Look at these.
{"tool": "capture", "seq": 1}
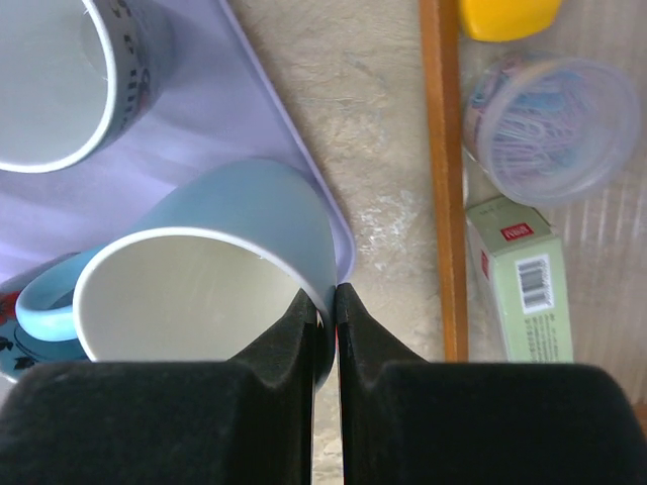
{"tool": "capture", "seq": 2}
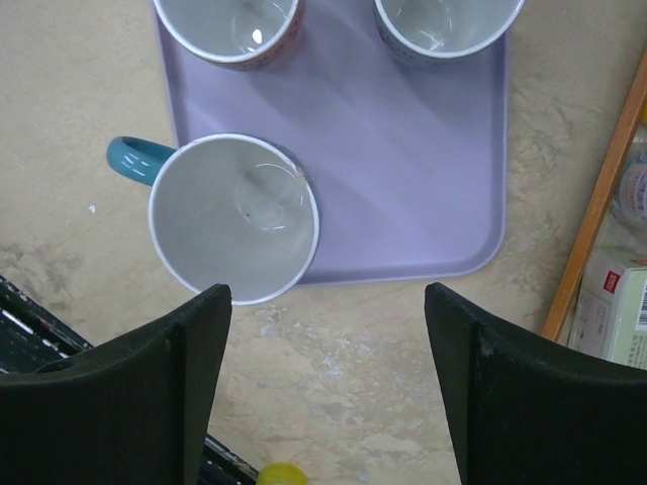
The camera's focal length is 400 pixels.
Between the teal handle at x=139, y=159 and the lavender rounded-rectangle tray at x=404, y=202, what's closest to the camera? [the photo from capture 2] teal handle
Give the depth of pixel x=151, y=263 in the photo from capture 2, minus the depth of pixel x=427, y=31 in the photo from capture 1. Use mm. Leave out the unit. 139
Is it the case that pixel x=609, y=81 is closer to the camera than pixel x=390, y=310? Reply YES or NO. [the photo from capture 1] YES
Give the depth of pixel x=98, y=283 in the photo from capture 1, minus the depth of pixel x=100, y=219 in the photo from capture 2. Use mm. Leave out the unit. -175
